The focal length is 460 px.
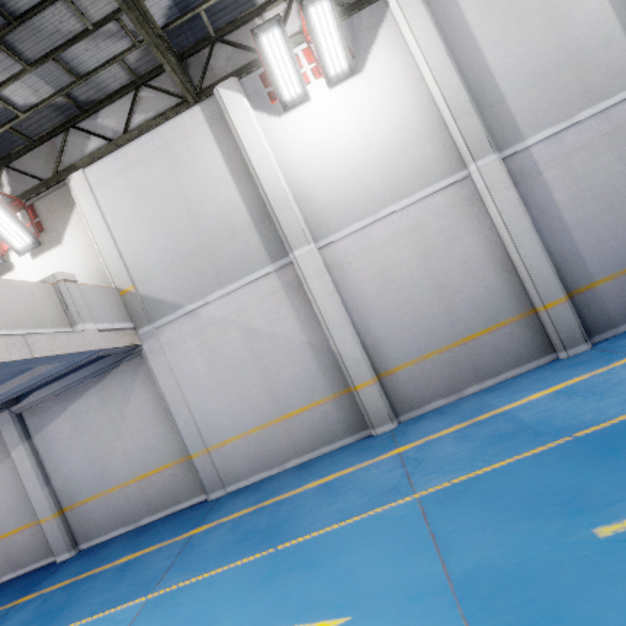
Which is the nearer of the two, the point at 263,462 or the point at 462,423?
the point at 462,423

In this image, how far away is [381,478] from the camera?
709 cm

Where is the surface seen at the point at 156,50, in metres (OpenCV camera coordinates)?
(-2.75, -4.53, 8.00)

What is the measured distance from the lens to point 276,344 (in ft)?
32.6

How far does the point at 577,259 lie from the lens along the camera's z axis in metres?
9.55

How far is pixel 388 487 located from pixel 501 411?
2469 millimetres

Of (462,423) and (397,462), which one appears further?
(462,423)

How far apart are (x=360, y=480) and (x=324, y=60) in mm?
7911

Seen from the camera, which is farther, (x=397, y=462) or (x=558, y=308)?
(x=558, y=308)

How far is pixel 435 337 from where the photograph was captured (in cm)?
971

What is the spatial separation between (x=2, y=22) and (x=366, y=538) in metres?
9.56

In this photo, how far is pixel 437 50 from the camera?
31.3ft

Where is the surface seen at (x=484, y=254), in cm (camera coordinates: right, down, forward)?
(334, -113, 967)

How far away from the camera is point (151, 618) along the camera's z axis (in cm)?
557

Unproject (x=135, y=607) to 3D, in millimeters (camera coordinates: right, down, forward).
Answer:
(-2467, 4089, 6052)

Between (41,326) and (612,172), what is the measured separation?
10693 millimetres

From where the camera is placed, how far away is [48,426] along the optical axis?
34.4 feet

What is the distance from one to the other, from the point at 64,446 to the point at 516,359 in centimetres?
1021

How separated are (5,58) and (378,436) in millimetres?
9889

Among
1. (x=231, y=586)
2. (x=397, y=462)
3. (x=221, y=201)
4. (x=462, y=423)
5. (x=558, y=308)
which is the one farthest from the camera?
(x=221, y=201)

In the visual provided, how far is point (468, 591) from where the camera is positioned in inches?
151

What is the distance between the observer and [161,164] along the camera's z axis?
33.3 feet

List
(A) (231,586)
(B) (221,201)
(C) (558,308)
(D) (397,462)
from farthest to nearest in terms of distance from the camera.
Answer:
(B) (221,201)
(C) (558,308)
(D) (397,462)
(A) (231,586)
